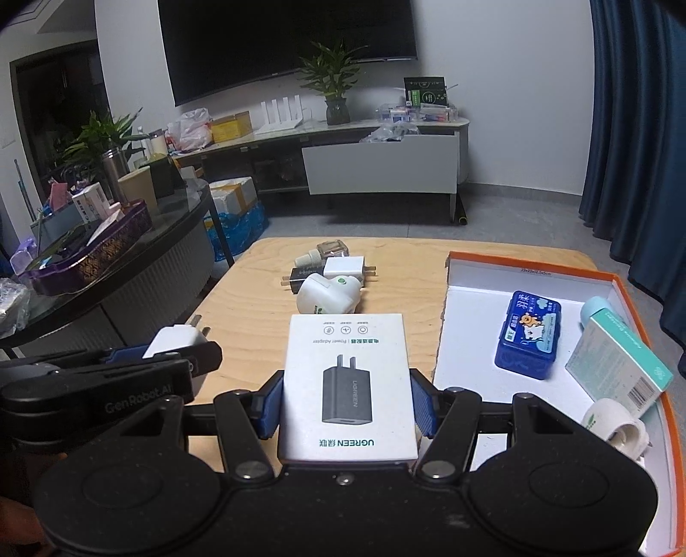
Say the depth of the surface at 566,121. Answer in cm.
107.9 cm
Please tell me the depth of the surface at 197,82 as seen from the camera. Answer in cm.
131.0 cm
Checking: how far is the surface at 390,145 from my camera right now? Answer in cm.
104.5 cm
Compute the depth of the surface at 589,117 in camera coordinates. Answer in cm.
100.7 cm
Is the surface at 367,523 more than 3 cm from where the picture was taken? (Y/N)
Y
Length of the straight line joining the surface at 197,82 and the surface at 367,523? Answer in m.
1.950 m
